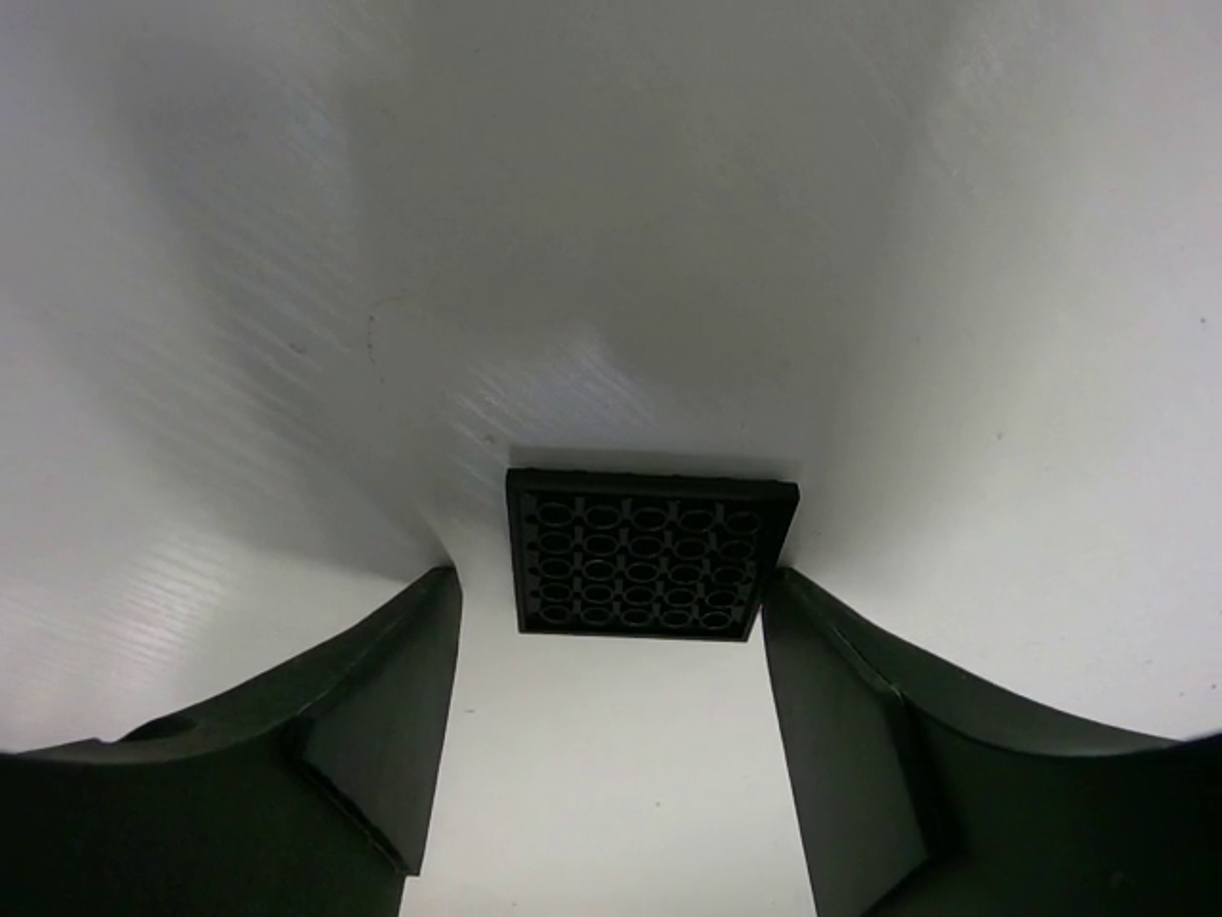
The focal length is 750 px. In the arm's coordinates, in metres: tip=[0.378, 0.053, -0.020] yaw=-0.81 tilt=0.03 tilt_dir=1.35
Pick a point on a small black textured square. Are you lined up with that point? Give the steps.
Small black textured square: pixel (625, 554)
Going straight down, the gripper lands at: (610, 576)
Gap right in the picture ≈ 0.003 m
Gap up in the picture ≈ 0.014 m
Picture right, in the arm's axes = (cos(yaw), sin(yaw)) = (cos(-0.81), sin(-0.81)) = (0.689, -0.724)
Picture up, in the arm's axes = (-sin(yaw), cos(yaw)) = (0.724, 0.689)
Move = gap right × picture right + gap up × picture up = 0.003 × (0.689, -0.724) + 0.014 × (0.724, 0.689) = (0.012, 0.007) m
Target = tip + move = (0.378, 0.053) + (0.012, 0.007) = (0.390, 0.060) m
Length of the move = √(0.012² + 0.007²) = 0.014 m
Lined up (within 0.02 m)? 0.014 < 0.02, so yes
